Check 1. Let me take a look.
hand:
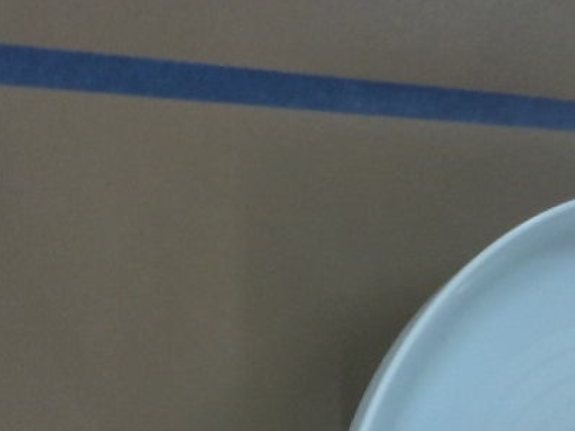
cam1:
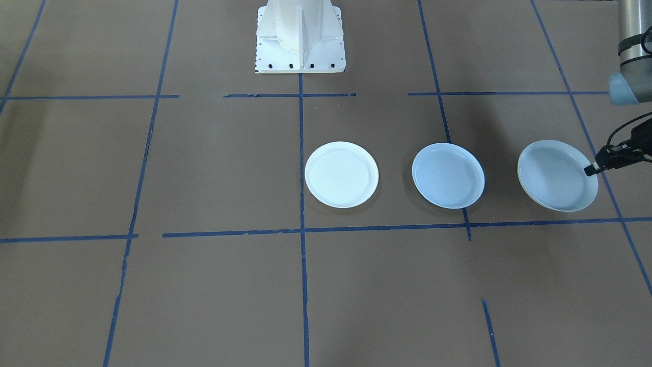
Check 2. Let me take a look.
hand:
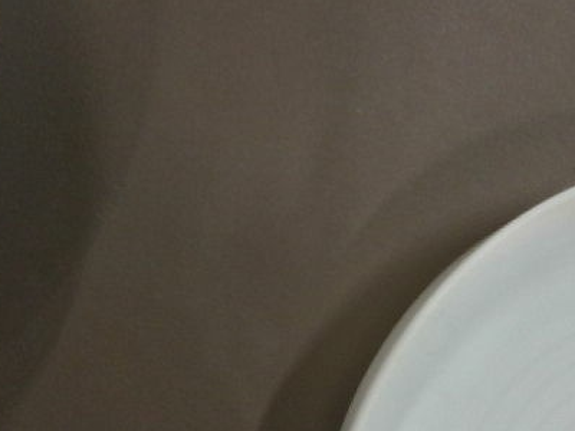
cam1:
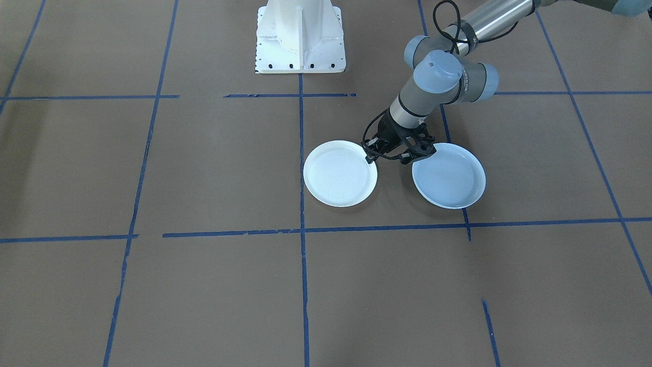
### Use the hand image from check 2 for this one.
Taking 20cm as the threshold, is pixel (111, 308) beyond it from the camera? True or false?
false

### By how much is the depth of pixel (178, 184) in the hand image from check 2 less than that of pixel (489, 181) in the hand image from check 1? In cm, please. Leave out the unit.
10.3

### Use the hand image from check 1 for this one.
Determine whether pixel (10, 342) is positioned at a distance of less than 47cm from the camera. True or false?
true

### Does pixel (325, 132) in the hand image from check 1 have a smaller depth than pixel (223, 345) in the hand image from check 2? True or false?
false

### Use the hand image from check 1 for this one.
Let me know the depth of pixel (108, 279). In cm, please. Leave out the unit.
20.4

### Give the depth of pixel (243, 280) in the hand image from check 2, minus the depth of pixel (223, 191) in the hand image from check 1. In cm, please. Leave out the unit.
-6.9

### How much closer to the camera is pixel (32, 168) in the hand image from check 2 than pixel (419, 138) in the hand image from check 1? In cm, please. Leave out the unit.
10.4

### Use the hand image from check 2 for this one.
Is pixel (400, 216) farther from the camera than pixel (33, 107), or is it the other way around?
pixel (400, 216)

